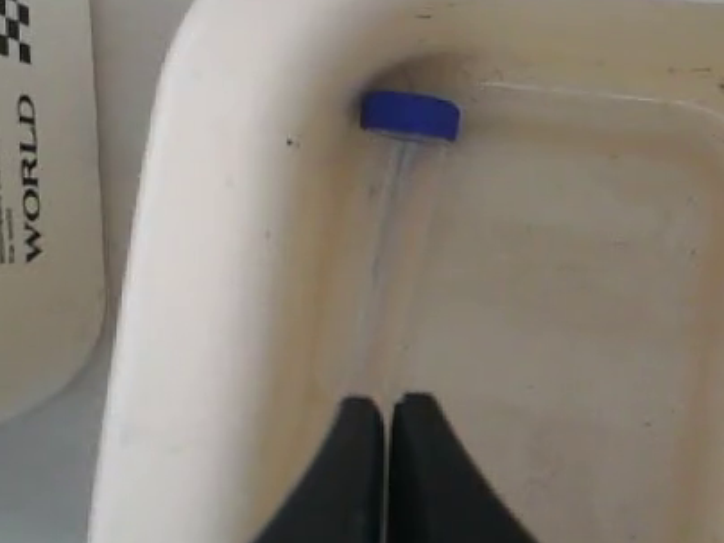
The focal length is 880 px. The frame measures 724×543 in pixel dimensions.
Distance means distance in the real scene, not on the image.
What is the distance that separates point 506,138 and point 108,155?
0.150 m

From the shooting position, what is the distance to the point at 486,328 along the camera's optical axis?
1.010 feet

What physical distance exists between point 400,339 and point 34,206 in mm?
130

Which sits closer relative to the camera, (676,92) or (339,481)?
(339,481)

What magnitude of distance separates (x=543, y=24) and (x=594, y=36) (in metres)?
0.018

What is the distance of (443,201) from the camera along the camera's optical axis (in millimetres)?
309

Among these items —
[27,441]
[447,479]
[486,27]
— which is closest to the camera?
[447,479]

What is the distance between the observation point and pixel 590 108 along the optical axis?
0.297m

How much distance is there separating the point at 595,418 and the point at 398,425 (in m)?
0.209

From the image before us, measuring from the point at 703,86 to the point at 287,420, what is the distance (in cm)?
18.2

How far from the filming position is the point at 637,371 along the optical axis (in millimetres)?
297

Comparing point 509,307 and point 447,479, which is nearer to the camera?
point 447,479

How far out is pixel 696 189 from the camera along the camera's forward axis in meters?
0.290

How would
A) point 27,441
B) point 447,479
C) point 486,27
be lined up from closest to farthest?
1. point 447,479
2. point 486,27
3. point 27,441

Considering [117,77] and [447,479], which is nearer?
[447,479]

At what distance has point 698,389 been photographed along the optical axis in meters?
0.292

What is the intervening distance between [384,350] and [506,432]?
0.051 meters

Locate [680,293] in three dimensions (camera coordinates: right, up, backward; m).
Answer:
(0.106, -0.007, -0.292)

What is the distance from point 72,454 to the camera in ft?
1.153

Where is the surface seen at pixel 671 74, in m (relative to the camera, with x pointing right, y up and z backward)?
(0.102, 0.065, -0.286)

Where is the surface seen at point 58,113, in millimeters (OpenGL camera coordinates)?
(-104, 54, -307)

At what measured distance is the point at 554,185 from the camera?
0.987 feet

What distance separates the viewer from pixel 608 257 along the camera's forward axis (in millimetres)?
298
